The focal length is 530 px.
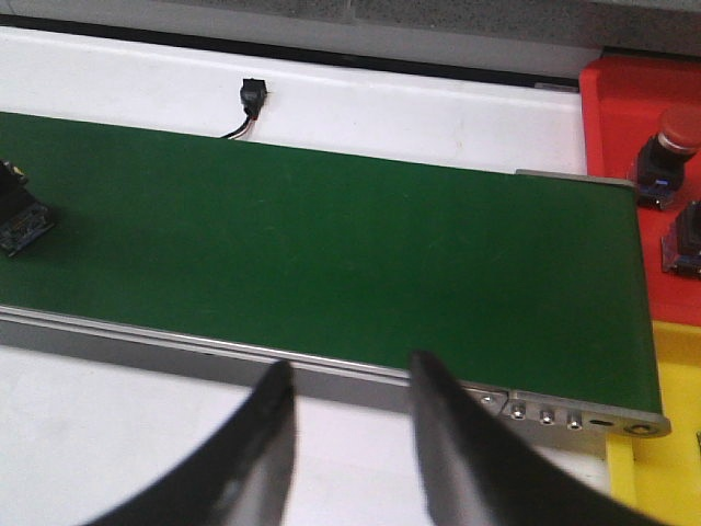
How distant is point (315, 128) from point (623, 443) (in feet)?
1.118

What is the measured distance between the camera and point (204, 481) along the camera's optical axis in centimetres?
7.6

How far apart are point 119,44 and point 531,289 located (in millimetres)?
488

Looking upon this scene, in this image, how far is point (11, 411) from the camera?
1.165 feet

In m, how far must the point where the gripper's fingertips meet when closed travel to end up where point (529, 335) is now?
0.204

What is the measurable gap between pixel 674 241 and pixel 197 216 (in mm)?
327

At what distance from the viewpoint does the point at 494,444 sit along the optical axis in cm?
8.3

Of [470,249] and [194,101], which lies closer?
[470,249]

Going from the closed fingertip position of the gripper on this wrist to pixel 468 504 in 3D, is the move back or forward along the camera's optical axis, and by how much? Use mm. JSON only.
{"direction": "back", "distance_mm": 37}

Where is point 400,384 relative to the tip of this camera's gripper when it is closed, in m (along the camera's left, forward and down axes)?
(-0.024, 0.179, 0.041)

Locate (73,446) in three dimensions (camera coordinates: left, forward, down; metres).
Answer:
(0.177, 0.342, 0.123)

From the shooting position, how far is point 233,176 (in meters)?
0.372

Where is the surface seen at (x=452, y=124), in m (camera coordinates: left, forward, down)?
(-0.088, 0.481, -0.114)

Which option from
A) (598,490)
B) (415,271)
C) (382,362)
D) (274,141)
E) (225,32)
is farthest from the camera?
(225,32)

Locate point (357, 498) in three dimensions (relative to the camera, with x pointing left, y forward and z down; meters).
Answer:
(-0.002, 0.318, 0.145)

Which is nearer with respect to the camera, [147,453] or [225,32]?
[147,453]

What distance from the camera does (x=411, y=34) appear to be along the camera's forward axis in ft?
1.606

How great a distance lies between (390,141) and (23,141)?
0.935 ft

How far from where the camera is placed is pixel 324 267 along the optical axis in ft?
1.079

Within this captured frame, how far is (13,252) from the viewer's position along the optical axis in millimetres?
341

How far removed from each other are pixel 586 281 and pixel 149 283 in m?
0.260

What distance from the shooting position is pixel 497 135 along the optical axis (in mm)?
471

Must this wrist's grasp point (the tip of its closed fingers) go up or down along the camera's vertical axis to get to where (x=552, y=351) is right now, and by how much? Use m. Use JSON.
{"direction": "down", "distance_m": 0.022}

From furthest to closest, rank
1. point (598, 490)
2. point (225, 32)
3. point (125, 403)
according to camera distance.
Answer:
point (225, 32) > point (125, 403) > point (598, 490)

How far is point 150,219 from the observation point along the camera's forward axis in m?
0.355

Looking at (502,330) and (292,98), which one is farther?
(292,98)

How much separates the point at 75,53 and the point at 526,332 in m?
0.525
